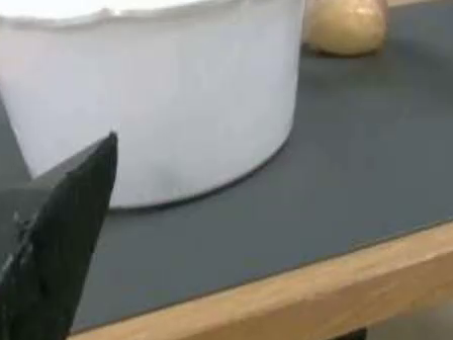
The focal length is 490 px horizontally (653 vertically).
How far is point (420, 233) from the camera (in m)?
0.276
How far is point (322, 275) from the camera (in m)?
0.257
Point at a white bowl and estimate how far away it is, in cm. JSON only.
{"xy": [167, 49], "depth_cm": 26.4}
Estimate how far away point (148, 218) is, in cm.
30.1
